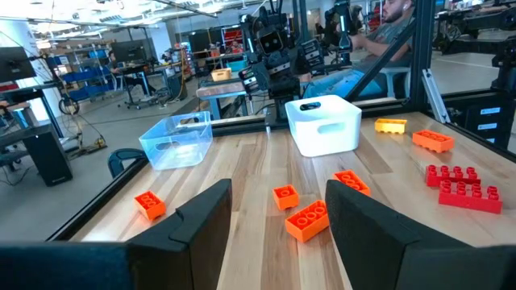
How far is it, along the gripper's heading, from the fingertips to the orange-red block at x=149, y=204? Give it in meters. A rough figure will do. I'd say 0.29 m.
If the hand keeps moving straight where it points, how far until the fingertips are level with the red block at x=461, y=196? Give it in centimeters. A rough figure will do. 21 cm more.
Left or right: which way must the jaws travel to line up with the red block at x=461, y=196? For the red block at x=461, y=196, it's right.
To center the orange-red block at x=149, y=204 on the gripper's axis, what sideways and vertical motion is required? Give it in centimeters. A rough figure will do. Go 20 cm to the left and 19 cm down.
